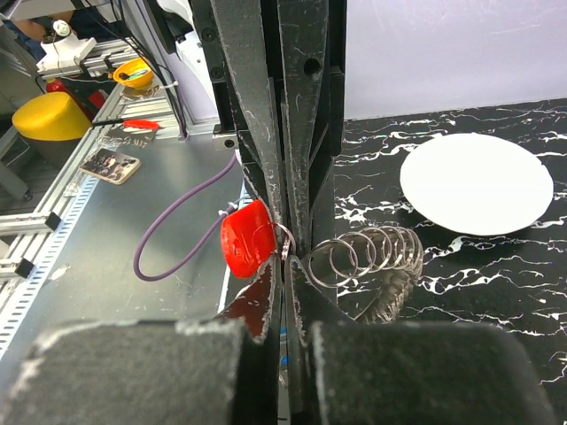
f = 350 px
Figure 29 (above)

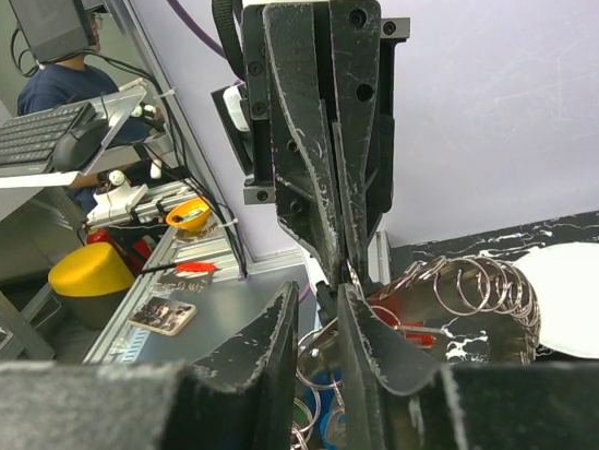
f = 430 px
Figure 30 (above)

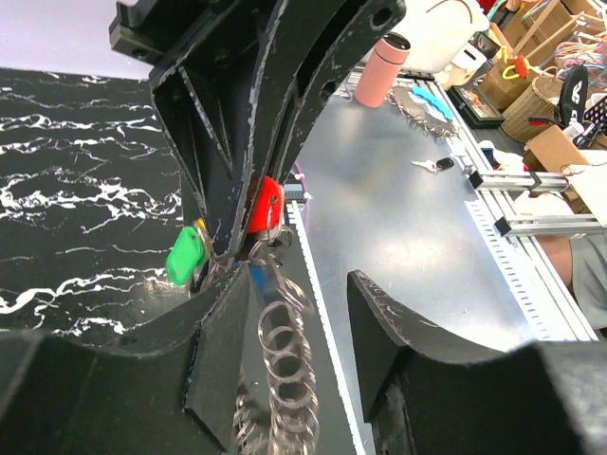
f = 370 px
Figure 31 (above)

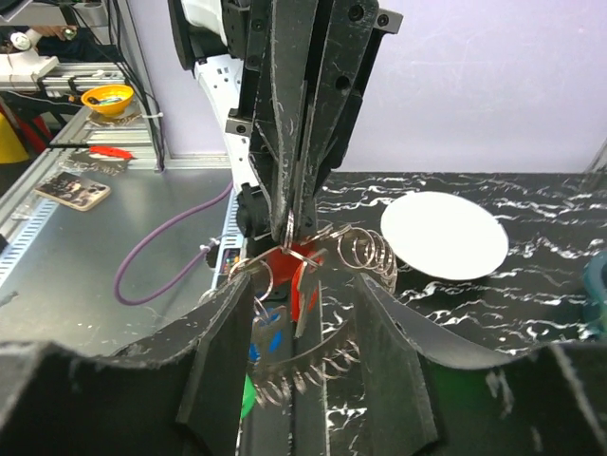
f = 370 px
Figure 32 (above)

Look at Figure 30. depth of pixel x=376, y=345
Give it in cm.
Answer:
8.8 cm
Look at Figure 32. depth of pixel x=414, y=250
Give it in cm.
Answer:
63.0 cm
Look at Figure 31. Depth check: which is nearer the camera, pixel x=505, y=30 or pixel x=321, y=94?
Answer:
pixel x=321, y=94
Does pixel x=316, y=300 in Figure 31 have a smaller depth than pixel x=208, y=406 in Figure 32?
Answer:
no
